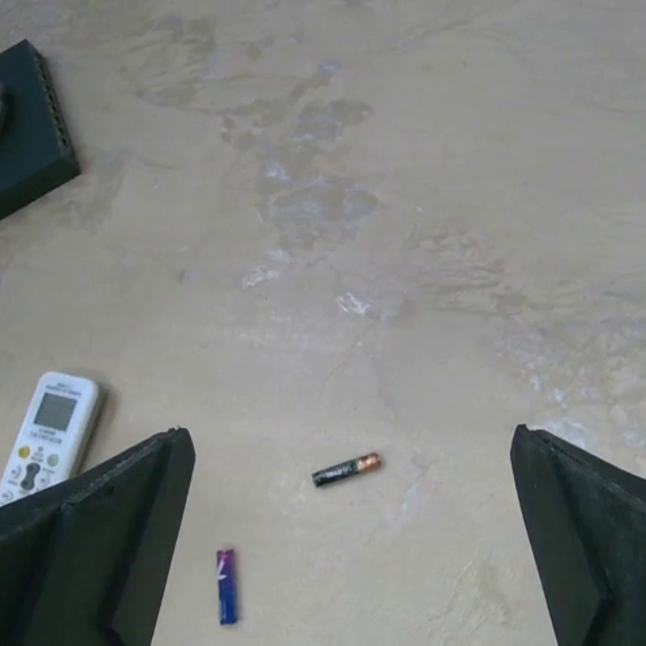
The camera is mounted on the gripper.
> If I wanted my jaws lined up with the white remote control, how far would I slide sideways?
20.9 centimetres to the left
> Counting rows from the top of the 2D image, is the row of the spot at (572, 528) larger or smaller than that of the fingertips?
larger
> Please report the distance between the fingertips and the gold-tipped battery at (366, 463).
22.0 centimetres
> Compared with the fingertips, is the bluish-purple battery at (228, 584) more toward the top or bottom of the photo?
bottom
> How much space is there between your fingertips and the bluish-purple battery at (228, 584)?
25.8 centimetres
